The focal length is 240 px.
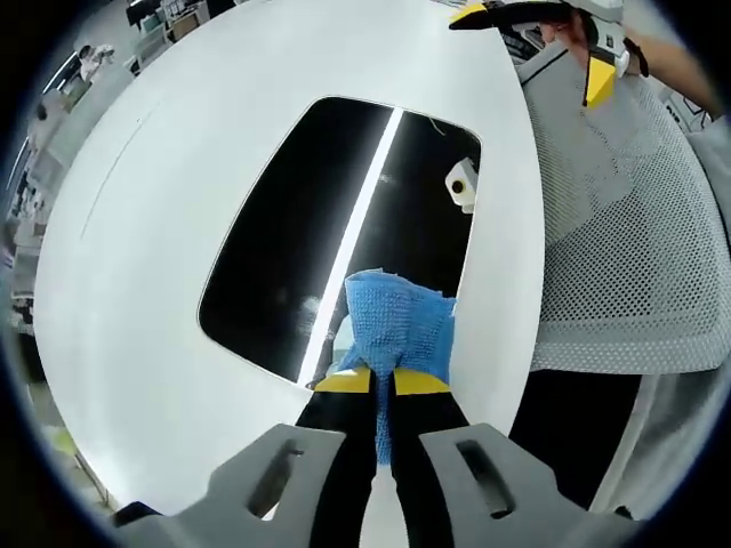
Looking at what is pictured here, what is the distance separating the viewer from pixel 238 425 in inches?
4.89

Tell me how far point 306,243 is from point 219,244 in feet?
0.236

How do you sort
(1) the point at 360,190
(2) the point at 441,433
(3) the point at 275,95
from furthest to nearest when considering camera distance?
(3) the point at 275,95
(1) the point at 360,190
(2) the point at 441,433

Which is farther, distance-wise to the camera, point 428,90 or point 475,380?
point 428,90

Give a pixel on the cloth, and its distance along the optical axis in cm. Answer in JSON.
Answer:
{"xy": [396, 325], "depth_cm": 11.8}

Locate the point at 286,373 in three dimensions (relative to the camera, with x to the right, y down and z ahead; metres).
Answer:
(-0.056, 0.065, 0.135)

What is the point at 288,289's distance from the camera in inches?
5.80

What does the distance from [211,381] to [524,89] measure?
0.509m

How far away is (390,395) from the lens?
0.333 ft

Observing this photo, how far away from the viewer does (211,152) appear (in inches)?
7.05

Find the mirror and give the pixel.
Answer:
[320,227]

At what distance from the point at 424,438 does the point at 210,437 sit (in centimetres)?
17.1

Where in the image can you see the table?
[137, 274]

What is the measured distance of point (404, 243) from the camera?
158 millimetres

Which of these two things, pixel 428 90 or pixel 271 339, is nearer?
pixel 271 339

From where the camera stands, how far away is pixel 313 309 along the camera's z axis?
0.145m

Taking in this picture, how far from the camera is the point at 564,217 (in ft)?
0.563

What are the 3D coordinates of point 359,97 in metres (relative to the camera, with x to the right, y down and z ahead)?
(-0.016, -0.174, 0.199)

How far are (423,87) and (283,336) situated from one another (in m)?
0.275

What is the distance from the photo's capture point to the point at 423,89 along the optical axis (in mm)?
207
